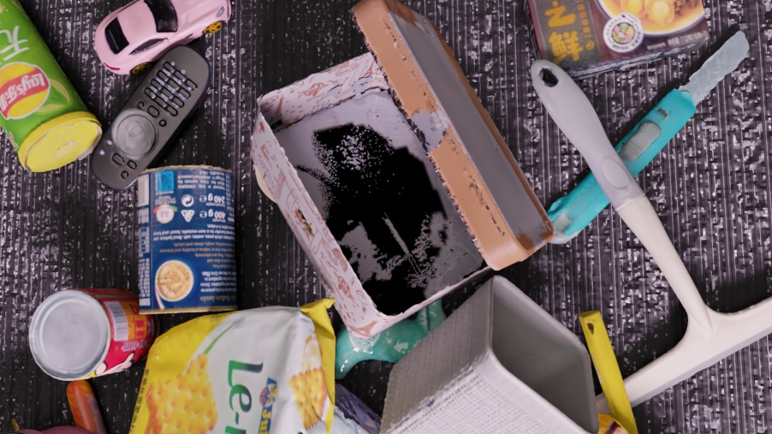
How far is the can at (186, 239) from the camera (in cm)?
60.9
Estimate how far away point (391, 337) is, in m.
0.573
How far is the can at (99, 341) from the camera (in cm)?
60.7
